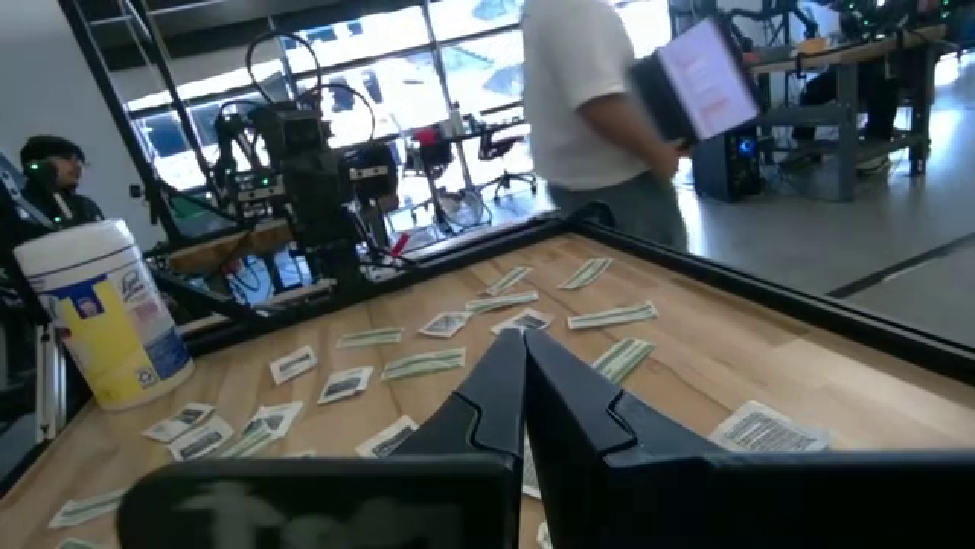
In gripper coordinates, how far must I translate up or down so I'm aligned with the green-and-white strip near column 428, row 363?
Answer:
Move the gripper 21.6 cm down.
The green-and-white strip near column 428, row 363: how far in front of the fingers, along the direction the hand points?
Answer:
Around 35.3 cm to go.
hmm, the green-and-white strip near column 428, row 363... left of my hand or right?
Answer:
Left, judging by the image.
